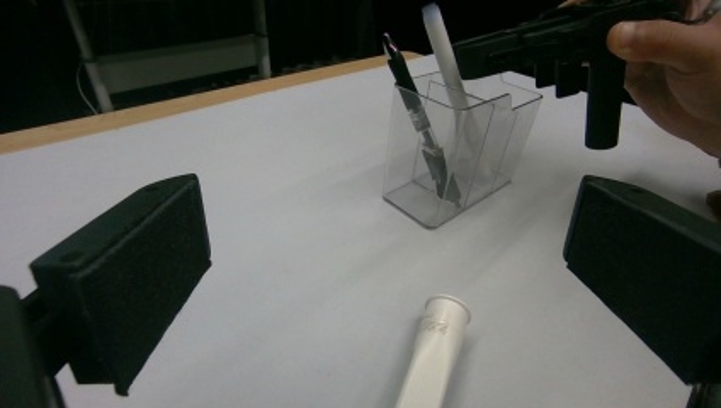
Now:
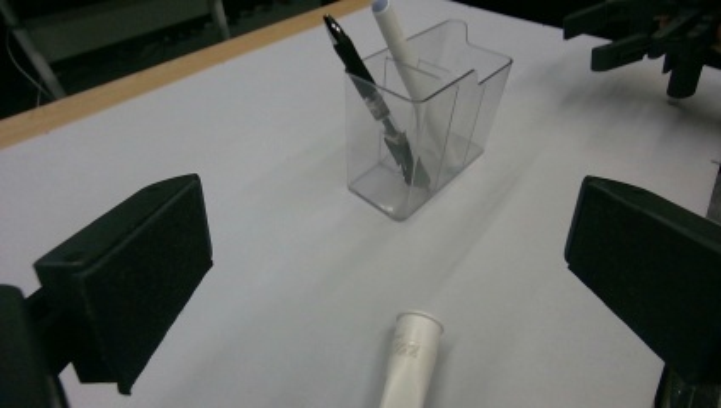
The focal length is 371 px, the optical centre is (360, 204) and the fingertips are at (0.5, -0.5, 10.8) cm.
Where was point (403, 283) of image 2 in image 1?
[432, 281]
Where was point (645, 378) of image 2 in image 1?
[674, 389]
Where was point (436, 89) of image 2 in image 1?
[475, 102]
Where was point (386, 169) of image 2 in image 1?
[420, 186]
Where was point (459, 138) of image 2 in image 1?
[490, 161]
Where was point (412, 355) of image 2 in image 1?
[441, 332]
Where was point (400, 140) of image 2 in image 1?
[437, 153]
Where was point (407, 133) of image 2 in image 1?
[444, 148]
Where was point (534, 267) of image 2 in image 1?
[559, 281]
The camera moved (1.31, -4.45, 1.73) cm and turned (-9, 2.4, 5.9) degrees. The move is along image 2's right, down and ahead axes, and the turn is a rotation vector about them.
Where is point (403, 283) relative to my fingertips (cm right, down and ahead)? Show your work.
In image 1: (432, 281)
Lens distortion: small
Without the rotation = (432, 281) rotated by (9, -2.4, -5.9) degrees = (419, 215)
Shift in y = 215 - 283 = -68 px
Pixels from centre = 215 - 204 = 11 px
Depth = (focal length * move down - pixels from centre * move ahead) / shift = (371 * (-4.45) - 11 * 1.73) / (-68) = (-1650.95 - 19.03) / (-68) = -1669.98 / (-68) = 24.6 cm
Right of the camera = (x - centre x) * depth / focal length = (403 - 360) * 24.6 / 371 = 2.9 cm
Down from the camera = (y - centre y) * depth / focal length = (283 - 204) * 24.6 / 371 = 5.2 cm
From the fingertips = (right, down, depth) - fingertips = (2.9, 5.2, 24.6) - (0.5, -0.5, 10.8) = (2.4, 5.7, 13.8) cm
Between the fingers? no
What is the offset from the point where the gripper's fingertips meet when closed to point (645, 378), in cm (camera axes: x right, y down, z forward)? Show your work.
In image 1: (674, 389)
Lens distortion: small
Without the rotation = (674, 389) rotated by (9, -2.4, -5.9) degrees = (645, 288)
Shift in y = 288 - 378 = -90 px
Pixels from centre = 288 - 204 = 84 px
Depth = (focal length * move down - pixels from centre * move ahead) / shift = (371 * (-4.45) - 84 * 1.73) / (-90) = (-1650.95 - 145.32) / (-90) = -1796.27 / (-90) = 20.0 cm
Right of the camera: about 15.6 cm
Down from the camera: about 9.5 cm
From the fingertips = (right, down, depth) - fingertips = (15.6, 9.5, 20.0) - (0.5, -0.5, 10.8) = (15.1, 10.0, 9.2) cm
Between the fingers? no
